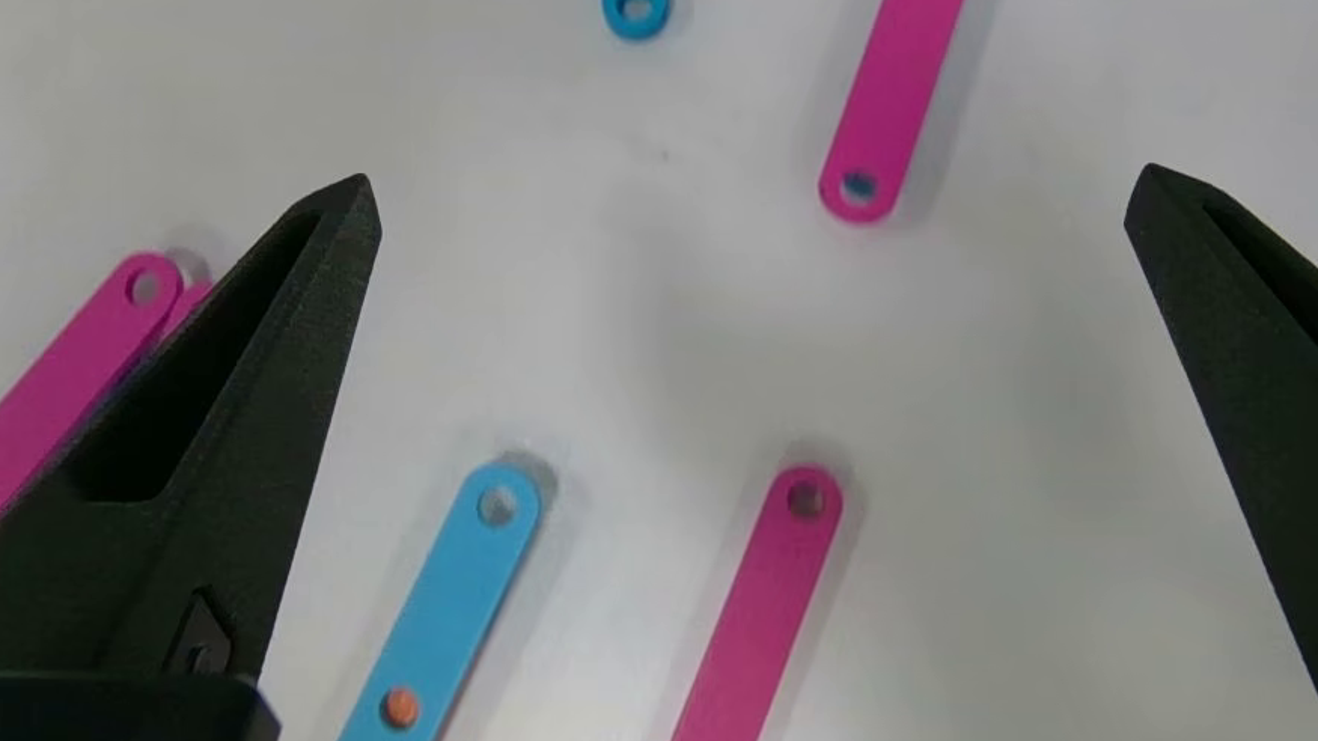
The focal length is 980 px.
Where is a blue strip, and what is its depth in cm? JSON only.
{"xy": [472, 562], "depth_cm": 22.8}
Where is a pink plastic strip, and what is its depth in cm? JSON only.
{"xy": [893, 85], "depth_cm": 24.7}
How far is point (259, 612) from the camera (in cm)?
9.2
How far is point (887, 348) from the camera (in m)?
0.244
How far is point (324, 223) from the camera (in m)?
0.114
